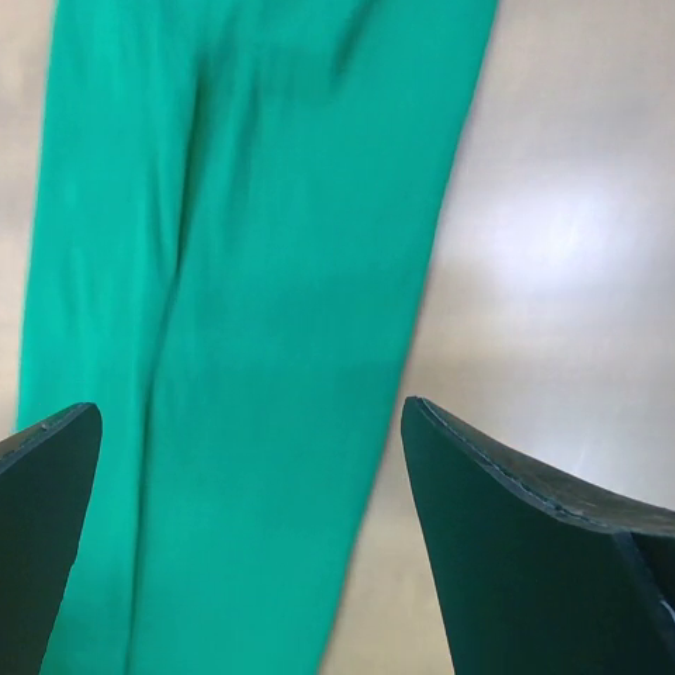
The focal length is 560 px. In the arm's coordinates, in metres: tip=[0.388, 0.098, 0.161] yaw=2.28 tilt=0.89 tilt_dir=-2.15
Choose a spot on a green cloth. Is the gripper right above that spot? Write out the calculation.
Green cloth: at (248, 153)
Spot straight below the gripper: (345, 371)
Error right in the picture ~ -0.046 m
Error up in the picture ~ 0.106 m
Picture right, in the arm's axes = (cos(yaw), sin(yaw)) = (cos(2.28), sin(2.28)) = (-0.651, 0.759)
Picture up, in the arm's axes = (-sin(yaw), cos(yaw)) = (-0.759, -0.651)
Move = error right * picture right + error up * picture up = -0.046 * (-0.651, 0.759) + 0.106 * (-0.759, -0.651) = (-0.051, -0.104) m
Target = tip + move = (0.388, 0.098) + (-0.051, -0.104) = (0.337, -0.006) m
Length of the move = sqrt((-0.051)**2 + (-0.104)**2) = 0.116 m
Lined up (within 0.02 m)? 0.116 >= 0.02, so no
